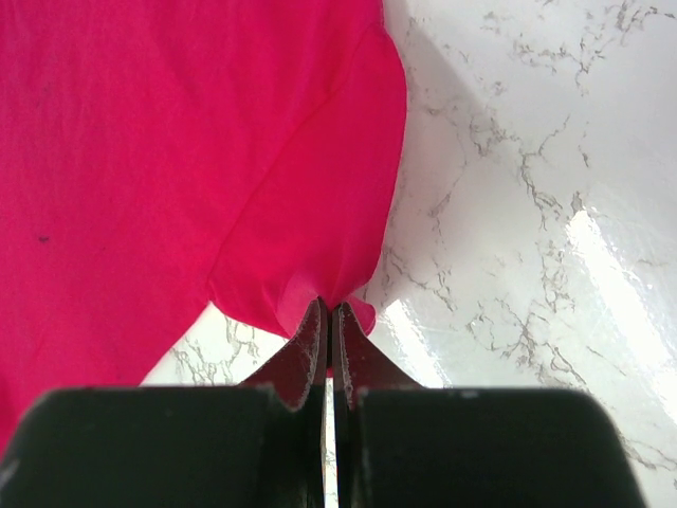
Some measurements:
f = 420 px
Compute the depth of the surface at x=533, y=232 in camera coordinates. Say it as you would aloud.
Eight inches.
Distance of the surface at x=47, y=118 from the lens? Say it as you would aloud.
Fourteen inches.
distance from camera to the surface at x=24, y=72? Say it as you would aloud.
Fourteen inches.
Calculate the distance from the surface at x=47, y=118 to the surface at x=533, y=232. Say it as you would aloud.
Sixteen inches.
